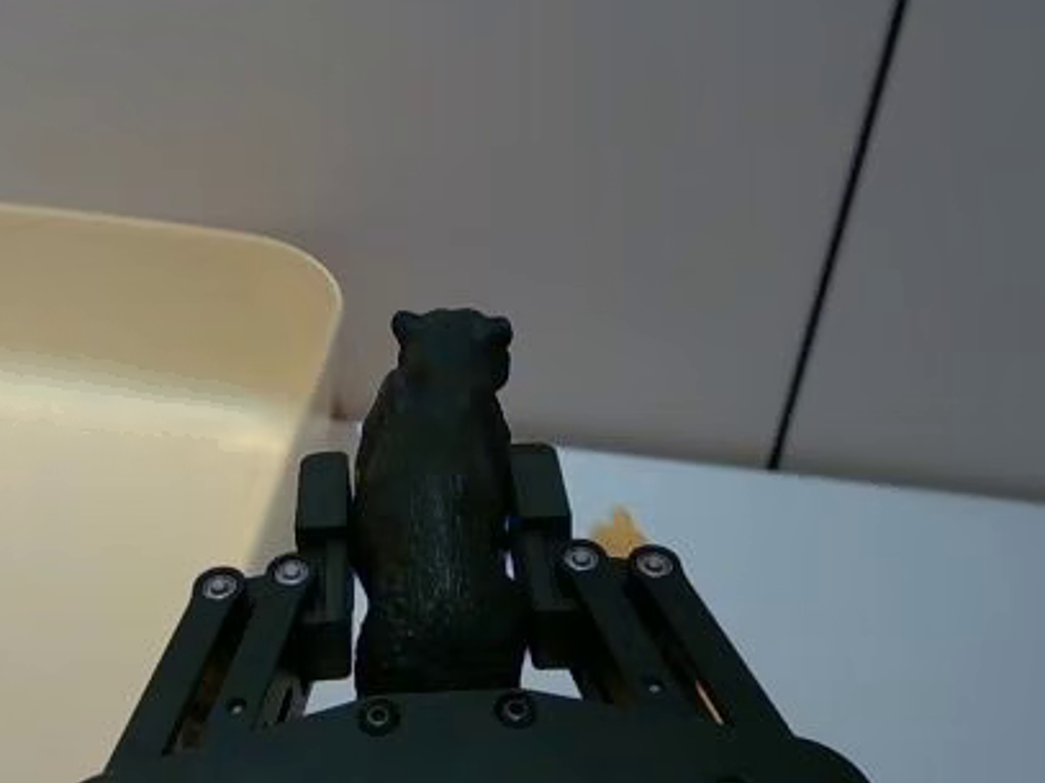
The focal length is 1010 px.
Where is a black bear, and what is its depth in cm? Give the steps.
Position in the image: (445, 627)
Opposite edges: (356, 504), (507, 498)
Size in the image = sqrt((507 - 356)^2 + (504 - 498)^2) = 151 px
Real size ≈ 2.3 cm
Distance = focal length * real size / size in the image = 1010 * 2.3 / 151 = 15.4 cm
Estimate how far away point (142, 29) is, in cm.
36.2
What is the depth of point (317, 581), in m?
0.147
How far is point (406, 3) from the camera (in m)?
0.348
